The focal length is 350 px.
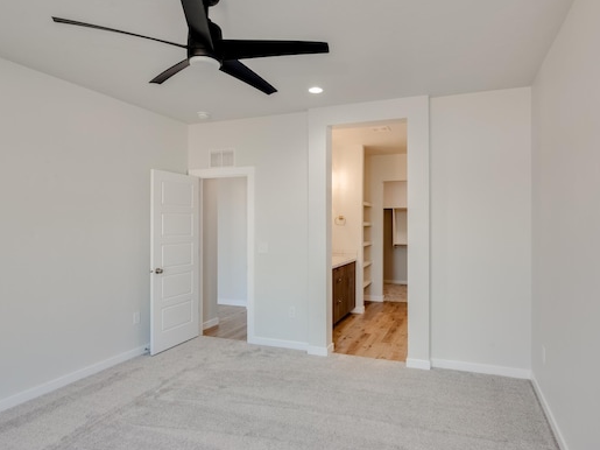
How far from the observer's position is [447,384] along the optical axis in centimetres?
307

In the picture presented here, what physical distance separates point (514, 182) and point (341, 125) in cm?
181

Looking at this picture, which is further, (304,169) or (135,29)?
(304,169)

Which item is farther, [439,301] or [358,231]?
[358,231]

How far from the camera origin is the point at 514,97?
10.4ft

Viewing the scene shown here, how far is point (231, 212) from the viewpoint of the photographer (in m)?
6.64

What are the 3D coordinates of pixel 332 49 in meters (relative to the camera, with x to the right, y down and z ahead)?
(0.24, -1.28, 2.57)

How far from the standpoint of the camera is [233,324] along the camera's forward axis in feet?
17.1

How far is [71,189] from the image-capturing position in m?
3.43

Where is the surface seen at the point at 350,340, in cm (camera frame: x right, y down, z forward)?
(63, 144, 435)

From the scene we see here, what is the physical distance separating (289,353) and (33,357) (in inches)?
89.5

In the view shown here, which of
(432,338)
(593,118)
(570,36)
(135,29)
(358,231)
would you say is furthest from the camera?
(358,231)

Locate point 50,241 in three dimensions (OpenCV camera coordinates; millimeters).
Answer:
(-2157, 149, 3268)

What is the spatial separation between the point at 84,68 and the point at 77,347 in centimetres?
248

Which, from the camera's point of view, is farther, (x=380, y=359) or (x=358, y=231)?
(x=358, y=231)

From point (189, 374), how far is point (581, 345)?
3130 millimetres

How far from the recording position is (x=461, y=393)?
9.45 feet

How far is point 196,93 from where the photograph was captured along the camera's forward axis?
3.54 metres

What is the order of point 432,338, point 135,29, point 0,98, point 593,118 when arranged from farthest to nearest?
1. point 432,338
2. point 0,98
3. point 135,29
4. point 593,118

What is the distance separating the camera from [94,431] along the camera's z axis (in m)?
2.55

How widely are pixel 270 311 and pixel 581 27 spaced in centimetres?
372

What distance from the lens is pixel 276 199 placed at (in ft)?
13.8

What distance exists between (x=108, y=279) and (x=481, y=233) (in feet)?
12.3
